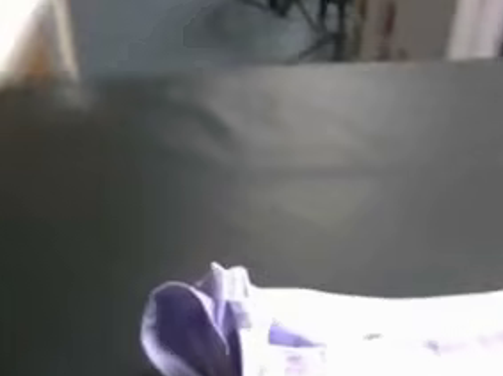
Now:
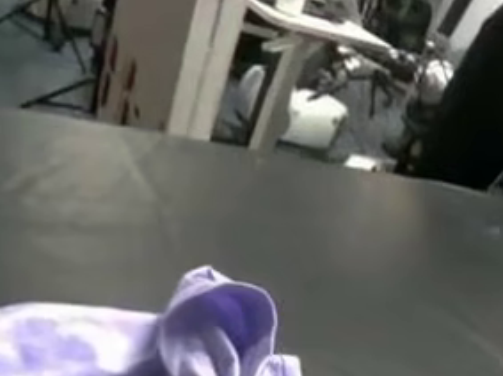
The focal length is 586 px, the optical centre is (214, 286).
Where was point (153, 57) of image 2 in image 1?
out of view
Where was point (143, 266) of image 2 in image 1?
out of view
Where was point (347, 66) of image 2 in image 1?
out of view
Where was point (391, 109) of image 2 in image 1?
out of view
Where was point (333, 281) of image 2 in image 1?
out of view
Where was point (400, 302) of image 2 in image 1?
out of view
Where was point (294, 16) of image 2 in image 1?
out of view
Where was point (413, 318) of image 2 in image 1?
out of view
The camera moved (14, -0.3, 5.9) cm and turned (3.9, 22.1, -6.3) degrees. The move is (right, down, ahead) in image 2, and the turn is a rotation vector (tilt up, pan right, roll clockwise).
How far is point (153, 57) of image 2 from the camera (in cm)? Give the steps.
Same point in image 1: out of view, so can't triangulate
Estimated depth: about 141.3 cm
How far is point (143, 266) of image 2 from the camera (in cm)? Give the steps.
Same point in image 1: out of view, so can't triangulate
Estimated depth: about 40.4 cm
